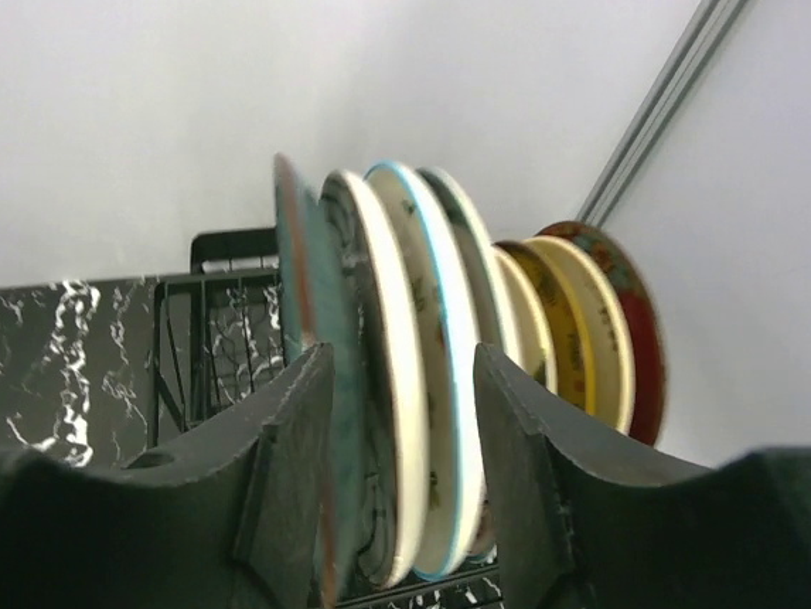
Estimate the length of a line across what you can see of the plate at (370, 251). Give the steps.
Actual size: about 16.4 cm
Opposite edges: (360, 177), (403, 579)
Size in the image = sqrt((403 - 360)^2 + (579 - 177)^2) = 404 px
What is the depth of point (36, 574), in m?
0.038
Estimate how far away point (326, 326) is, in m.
0.189
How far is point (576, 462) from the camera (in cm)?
7.0
